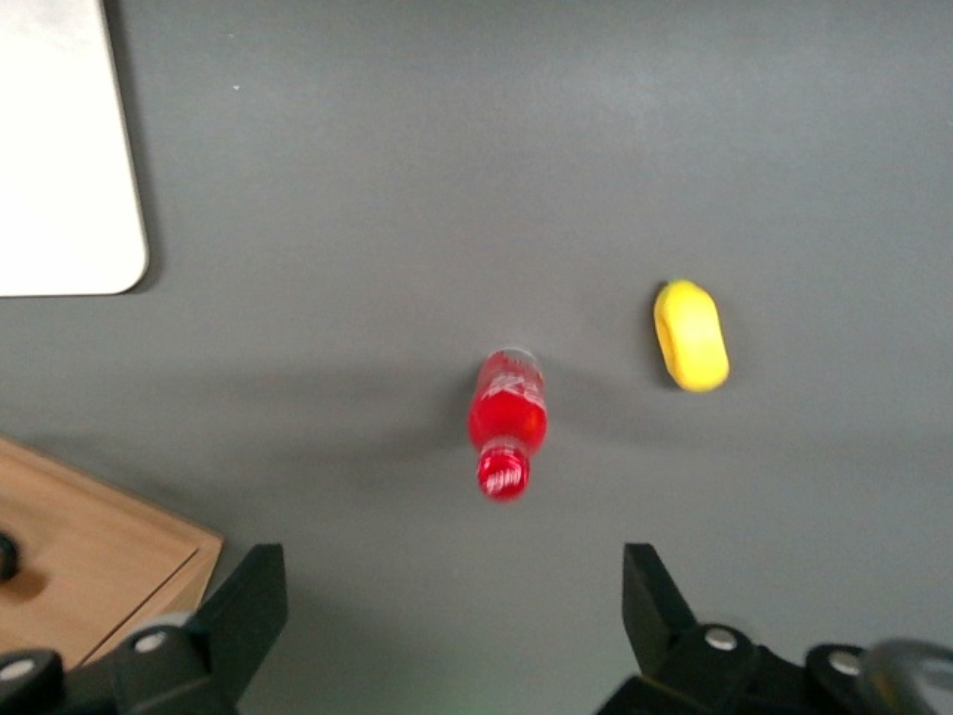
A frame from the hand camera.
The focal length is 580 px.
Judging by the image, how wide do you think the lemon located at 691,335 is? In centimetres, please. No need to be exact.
5 centimetres

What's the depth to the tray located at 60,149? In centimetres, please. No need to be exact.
44 centimetres

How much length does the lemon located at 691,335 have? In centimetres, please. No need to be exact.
8 centimetres

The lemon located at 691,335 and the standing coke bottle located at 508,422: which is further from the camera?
The lemon

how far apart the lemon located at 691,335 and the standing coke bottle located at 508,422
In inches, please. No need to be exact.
6 inches

